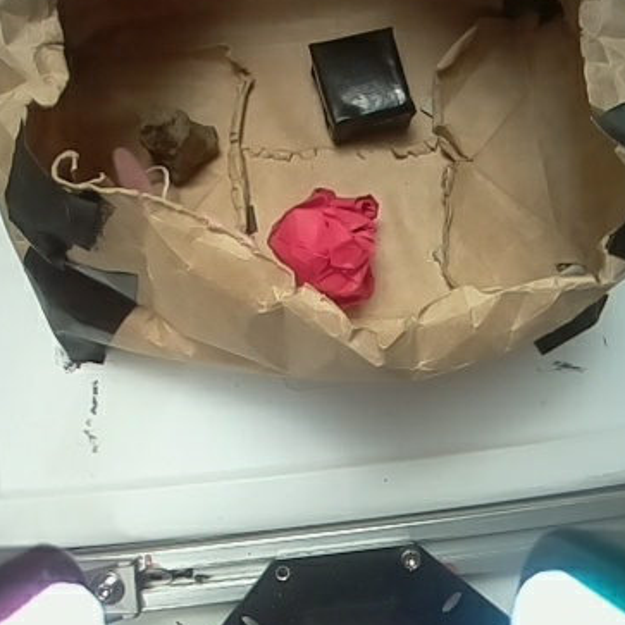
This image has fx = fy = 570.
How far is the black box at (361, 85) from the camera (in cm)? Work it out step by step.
Real span ≈ 4.9 cm
Endpoints: (347, 36), (376, 136)
Span in the image = sqrt((376 - 347)^2 + (136 - 36)^2) = 104 px
Distance = focal length * real span / span in the image = 570 * 4.9 / 104 = 26.9 cm
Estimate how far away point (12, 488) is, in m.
0.28
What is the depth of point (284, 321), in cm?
16.4
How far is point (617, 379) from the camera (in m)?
0.27
